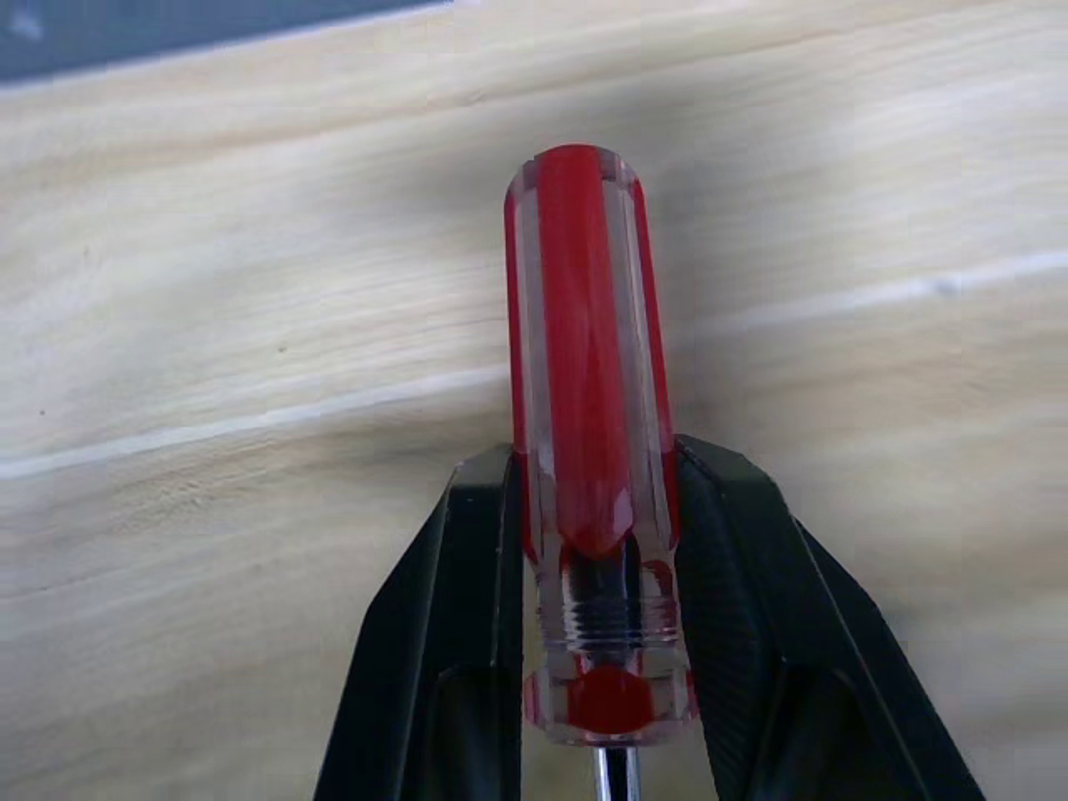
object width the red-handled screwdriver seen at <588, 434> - 2.3 centimeters
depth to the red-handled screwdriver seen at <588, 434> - 8.9 centimeters
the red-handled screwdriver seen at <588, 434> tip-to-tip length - 8.5 centimeters
